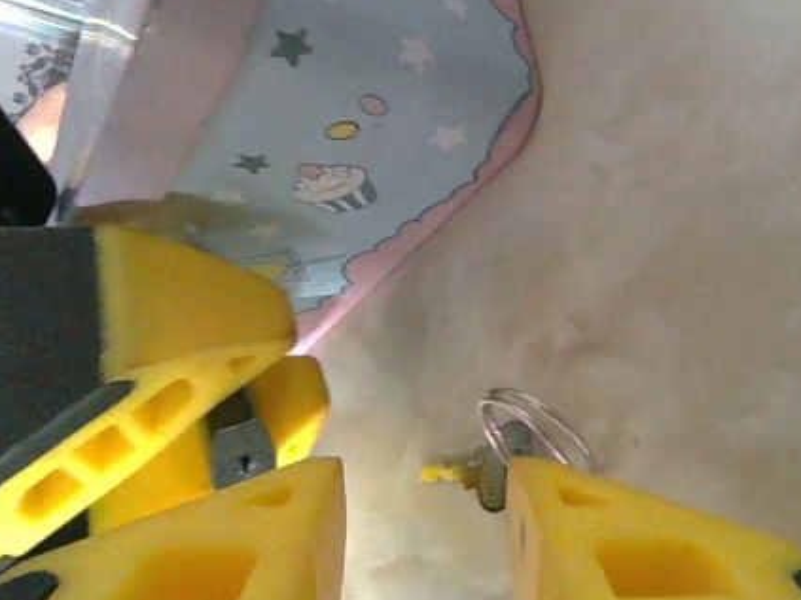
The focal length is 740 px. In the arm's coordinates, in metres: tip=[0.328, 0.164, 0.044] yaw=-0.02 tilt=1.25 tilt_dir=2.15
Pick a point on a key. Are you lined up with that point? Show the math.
Key: pixel (480, 474)
Going straight down, the gripper lands at: (624, 495)
Offset right in the picture ≈ -0.035 m
Offset up in the picture ≈ 0.006 m
Picture right, in the arm's axes = (cos(yaw), sin(yaw)) = (cos(-0.02), sin(-0.02)) = (1.000, -0.020)
Picture up, in the arm's axes = (-sin(yaw), cos(yaw)) = (0.020, 1.000)
Move = offset right · picture right + offset up · picture up = -0.035 · (1.000, -0.020) + 0.006 · (0.020, 1.000) = (-0.035, 0.007) m
Goal = tip + move = (0.328, 0.164) + (-0.035, 0.007) = (0.293, 0.171) m
Length of the move = √((-0.035)² + 0.007²) = 0.036 m
Lined up (within 0.02 m)? 0.036 ≥ 0.02, so no
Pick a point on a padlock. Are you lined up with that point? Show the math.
Padlock: pixel (237, 457)
Going straight down, the gripper lands at: (624, 495)
Offset right in the picture ≈ -0.075 m
Offset up in the picture ≈ 0.011 m
Picture right, in the arm's axes = (cos(yaw), sin(yaw)) = (cos(-0.02), sin(-0.02)) = (1.000, -0.020)
Picture up, in the arm's axes = (-sin(yaw), cos(yaw)) = (0.020, 1.000)
Move = offset right · picture right + offset up · picture up = -0.075 · (1.000, -0.020) + 0.011 · (0.020, 1.000) = (-0.075, 0.012) m
Goal = tip + move = (0.328, 0.164) + (-0.075, 0.012) = (0.253, 0.176) m
Length of the move = √((-0.075)² + 0.012²) = 0.076 m
Lined up (within 0.02 m)? 0.076 ≥ 0.02, so no
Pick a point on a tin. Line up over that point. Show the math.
Tin: pixel (366, 36)
Going straight down, the gripper lands at: (624, 495)
Offset right in the picture ≈ -0.007 m
Offset up in the picture ≈ 0.073 m
Picture right, in the arm's axes = (cos(yaw), sin(yaw)) = (cos(-0.02), sin(-0.02)) = (1.000, -0.020)
Picture up, in the arm's axes = (-sin(yaw), cos(yaw)) = (0.020, 1.000)
Move = offset right · picture right + offset up · picture up = -0.007 · (1.000, -0.020) + 0.073 · (0.020, 1.000) = (-0.006, 0.073) m
Goal = tip + move = (0.328, 0.164) + (-0.006, 0.073) = (0.322, 0.237) m
Length of the move = √((-0.006)² + 0.073²) = 0.073 m
Lined up to begin with (within 0.02 m)? 0.073 ≥ 0.02, so no
